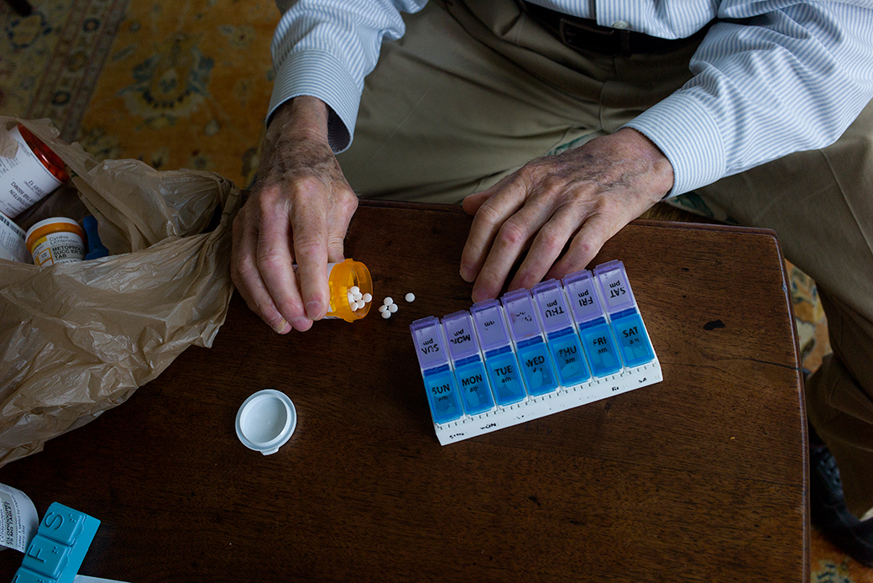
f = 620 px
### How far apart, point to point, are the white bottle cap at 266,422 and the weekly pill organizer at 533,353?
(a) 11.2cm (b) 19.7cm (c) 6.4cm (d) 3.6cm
(b) 19.7cm

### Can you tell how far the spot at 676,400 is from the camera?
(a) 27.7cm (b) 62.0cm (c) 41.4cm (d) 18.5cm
(c) 41.4cm

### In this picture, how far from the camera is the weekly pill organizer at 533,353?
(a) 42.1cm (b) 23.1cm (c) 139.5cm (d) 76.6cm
(a) 42.1cm

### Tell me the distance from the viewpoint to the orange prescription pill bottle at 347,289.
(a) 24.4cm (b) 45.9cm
(b) 45.9cm

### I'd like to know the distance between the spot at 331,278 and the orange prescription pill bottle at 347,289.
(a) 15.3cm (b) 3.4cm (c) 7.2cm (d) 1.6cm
(d) 1.6cm

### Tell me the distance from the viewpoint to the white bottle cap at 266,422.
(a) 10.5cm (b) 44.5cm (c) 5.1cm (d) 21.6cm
(b) 44.5cm

